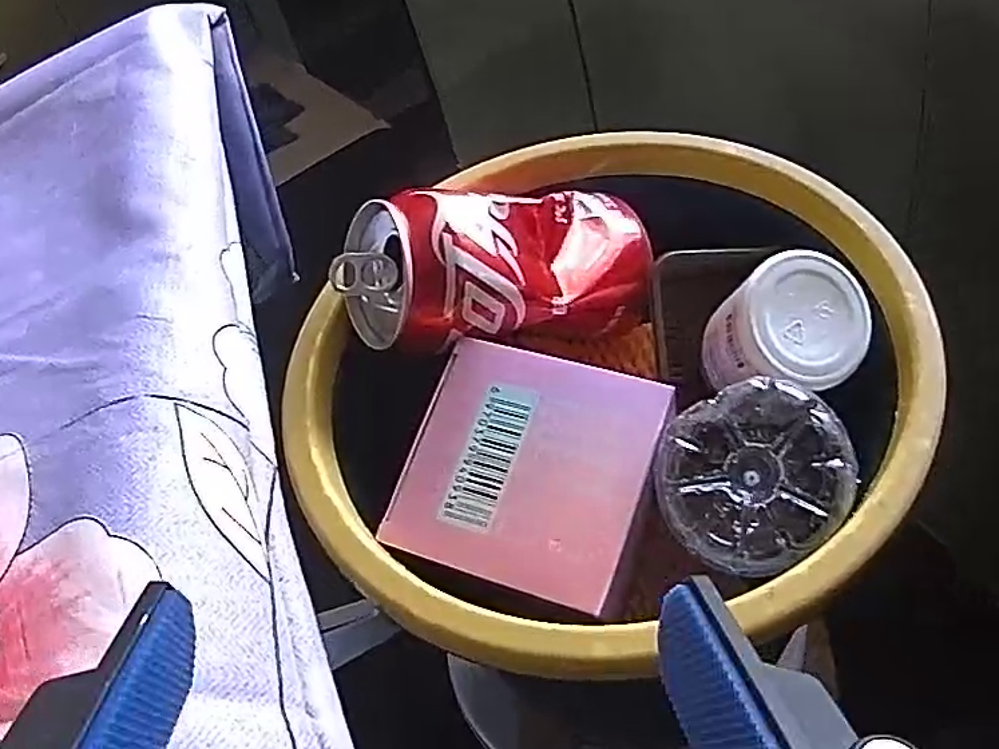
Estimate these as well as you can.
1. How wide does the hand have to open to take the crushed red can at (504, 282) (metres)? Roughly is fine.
about 0.05 metres
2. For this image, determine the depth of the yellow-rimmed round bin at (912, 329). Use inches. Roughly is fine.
about 9 inches
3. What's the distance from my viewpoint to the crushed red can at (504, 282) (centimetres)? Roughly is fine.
about 28 centimetres
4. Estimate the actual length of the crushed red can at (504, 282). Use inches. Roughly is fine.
about 5 inches
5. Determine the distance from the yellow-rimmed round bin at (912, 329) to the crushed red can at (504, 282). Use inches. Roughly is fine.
about 6 inches
